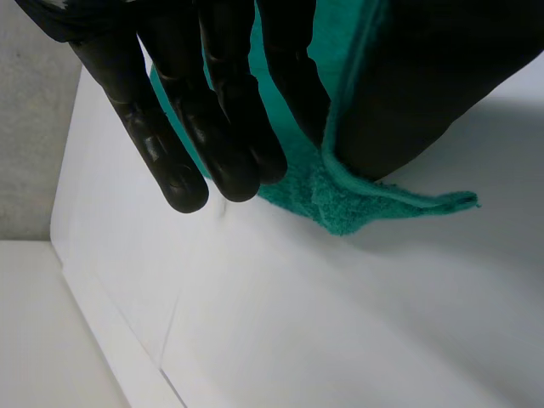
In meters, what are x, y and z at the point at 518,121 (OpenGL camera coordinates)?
(0.106, 0.037, -0.143)

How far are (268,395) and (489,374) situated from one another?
0.458ft

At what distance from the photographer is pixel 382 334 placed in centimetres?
17.5

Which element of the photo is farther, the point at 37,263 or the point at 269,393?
the point at 37,263

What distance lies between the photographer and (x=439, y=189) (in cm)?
16.3

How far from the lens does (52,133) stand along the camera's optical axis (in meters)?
0.669

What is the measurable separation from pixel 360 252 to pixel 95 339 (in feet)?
1.346

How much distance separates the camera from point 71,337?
434 mm

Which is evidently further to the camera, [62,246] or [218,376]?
[62,246]

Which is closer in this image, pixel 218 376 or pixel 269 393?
pixel 269 393

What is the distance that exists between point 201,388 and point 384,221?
212mm

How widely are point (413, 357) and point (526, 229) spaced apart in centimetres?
7.9

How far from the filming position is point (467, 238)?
0.499 feet

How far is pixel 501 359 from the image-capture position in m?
0.138

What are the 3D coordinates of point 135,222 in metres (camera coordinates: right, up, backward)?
(-0.164, -0.018, -0.398)

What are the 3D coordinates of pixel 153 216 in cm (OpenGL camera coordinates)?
(-13.1, -1.0, -36.7)

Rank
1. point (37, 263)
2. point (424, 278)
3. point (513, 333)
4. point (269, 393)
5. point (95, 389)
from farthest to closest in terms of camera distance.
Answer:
point (37, 263) > point (95, 389) > point (269, 393) > point (424, 278) > point (513, 333)

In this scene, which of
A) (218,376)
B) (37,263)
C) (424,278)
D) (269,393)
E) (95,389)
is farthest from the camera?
(37,263)

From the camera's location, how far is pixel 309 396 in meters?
0.203

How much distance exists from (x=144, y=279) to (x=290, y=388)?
22.0cm

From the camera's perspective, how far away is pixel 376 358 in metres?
0.176

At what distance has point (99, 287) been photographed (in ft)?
1.514

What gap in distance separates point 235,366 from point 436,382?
5.80 inches
